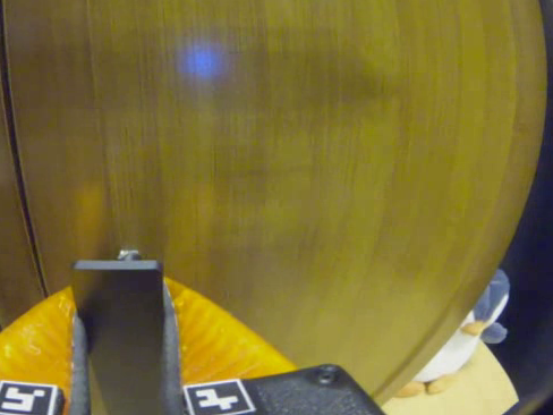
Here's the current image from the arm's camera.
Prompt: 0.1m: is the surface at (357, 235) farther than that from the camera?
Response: yes

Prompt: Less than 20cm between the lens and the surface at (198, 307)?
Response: yes

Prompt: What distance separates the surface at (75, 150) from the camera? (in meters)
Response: 0.116m

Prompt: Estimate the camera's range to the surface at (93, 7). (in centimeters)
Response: 9.4cm

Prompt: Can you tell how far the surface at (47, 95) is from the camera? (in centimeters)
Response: 10.3cm

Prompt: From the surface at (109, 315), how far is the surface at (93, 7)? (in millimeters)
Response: 122mm

